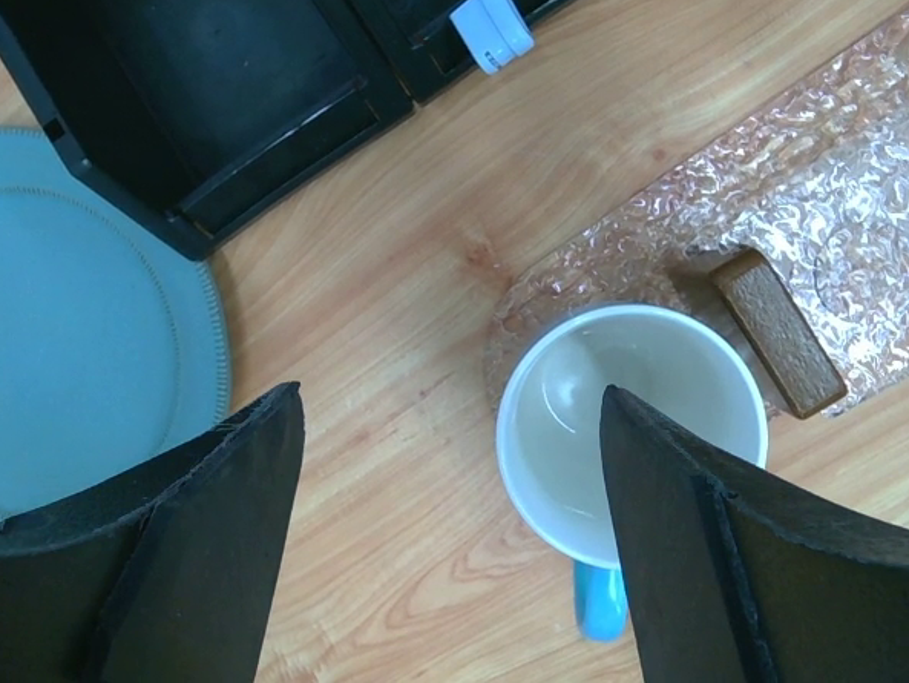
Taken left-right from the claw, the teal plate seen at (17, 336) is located 9 inches to the left.
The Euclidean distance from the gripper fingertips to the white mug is 4 inches.
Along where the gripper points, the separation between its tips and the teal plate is 5 inches.
